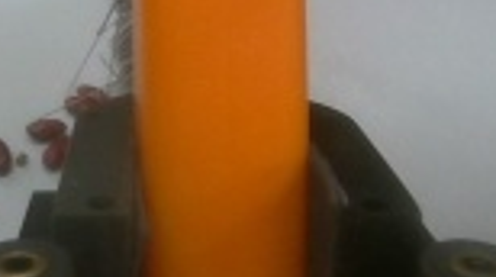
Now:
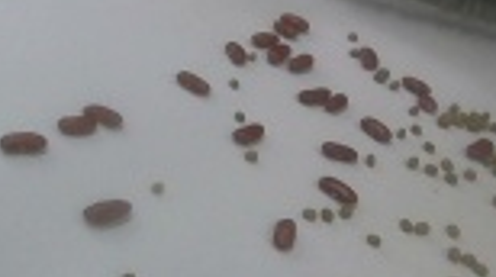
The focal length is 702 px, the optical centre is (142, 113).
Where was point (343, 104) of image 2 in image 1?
hidden
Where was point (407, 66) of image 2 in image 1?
hidden
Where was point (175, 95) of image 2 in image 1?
out of view
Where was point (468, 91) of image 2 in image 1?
hidden
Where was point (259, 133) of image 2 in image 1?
out of view
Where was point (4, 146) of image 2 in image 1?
out of view
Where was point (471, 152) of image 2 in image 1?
out of view
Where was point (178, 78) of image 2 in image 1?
out of view
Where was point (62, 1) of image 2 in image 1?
out of view
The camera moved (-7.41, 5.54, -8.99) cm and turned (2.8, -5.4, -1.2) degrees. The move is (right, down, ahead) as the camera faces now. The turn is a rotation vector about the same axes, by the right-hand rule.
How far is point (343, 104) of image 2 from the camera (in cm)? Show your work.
Same point in image 1: hidden, so can't triangulate
Depth by eye: about 31.4 cm
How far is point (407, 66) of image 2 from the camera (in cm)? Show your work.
Same point in image 1: hidden, so can't triangulate
Depth by eye: about 35.3 cm
